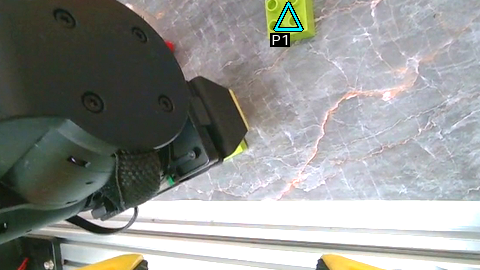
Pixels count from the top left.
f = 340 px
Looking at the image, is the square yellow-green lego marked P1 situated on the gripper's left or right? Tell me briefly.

Should be right.

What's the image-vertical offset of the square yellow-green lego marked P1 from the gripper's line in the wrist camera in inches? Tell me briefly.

Estimate: 1.8 inches up.

